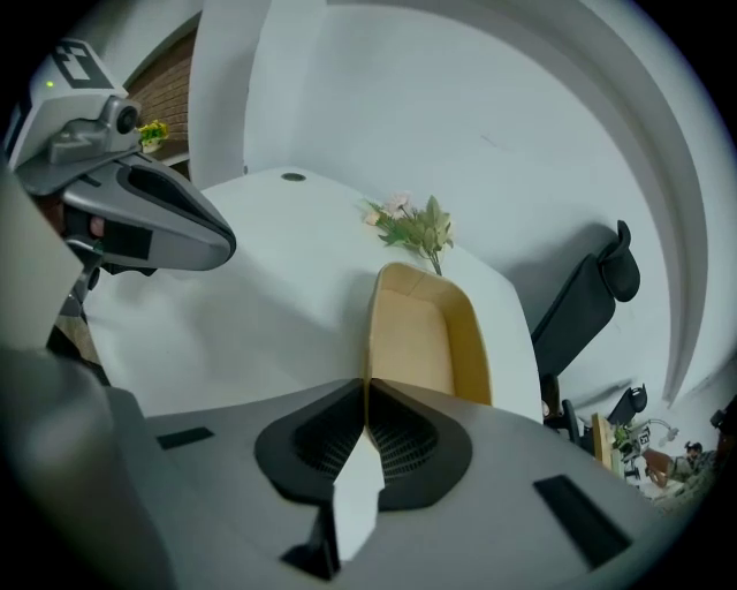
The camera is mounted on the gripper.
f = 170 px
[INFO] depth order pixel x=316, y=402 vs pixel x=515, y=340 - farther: Pixel x=515, y=340
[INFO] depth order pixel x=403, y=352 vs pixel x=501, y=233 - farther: Pixel x=501, y=233
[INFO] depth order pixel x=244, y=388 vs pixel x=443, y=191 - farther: Pixel x=443, y=191
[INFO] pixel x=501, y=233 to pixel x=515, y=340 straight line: 34.1 cm
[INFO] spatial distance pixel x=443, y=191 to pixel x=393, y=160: 17.2 cm
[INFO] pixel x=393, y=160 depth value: 42.8 cm
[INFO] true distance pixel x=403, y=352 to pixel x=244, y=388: 15.1 cm
